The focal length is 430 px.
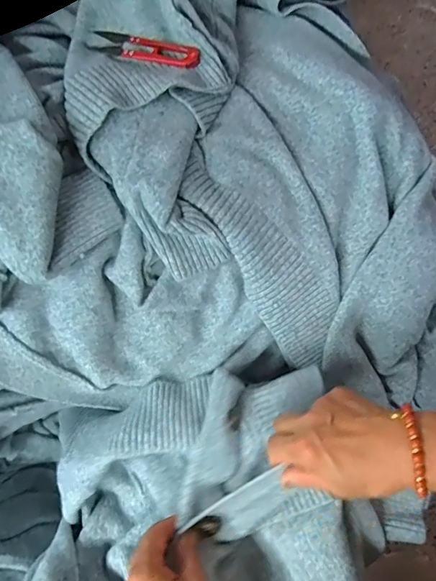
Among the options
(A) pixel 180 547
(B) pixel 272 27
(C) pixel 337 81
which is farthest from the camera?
(B) pixel 272 27

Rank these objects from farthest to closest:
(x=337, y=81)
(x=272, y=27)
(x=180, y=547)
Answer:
(x=272, y=27) > (x=337, y=81) > (x=180, y=547)

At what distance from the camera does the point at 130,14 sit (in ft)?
1.448

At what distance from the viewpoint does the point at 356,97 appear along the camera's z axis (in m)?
0.426

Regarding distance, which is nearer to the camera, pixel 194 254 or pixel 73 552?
pixel 194 254

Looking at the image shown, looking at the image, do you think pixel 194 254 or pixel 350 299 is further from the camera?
pixel 350 299

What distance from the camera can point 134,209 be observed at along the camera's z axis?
381 mm

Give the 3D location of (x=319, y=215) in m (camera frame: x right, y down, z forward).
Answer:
(0.100, -0.074, 0.428)

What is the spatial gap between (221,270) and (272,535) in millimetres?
254

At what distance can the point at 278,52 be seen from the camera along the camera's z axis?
1.507 feet

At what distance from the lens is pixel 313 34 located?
0.476 metres

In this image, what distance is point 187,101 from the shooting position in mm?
405

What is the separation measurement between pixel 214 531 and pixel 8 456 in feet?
0.922

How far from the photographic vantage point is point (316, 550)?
1.263 feet

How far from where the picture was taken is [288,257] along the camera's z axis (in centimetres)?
42.5

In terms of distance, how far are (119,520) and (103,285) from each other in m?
0.267

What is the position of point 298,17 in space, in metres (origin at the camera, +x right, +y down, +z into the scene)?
(0.090, -0.308, 0.489)

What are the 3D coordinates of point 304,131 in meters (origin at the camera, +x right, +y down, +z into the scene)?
(0.089, -0.164, 0.445)

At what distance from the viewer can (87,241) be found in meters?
0.382

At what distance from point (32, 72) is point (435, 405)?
0.539m

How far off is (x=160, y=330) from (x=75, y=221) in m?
0.133

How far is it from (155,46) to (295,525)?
47.9 centimetres

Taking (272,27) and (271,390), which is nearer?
(271,390)
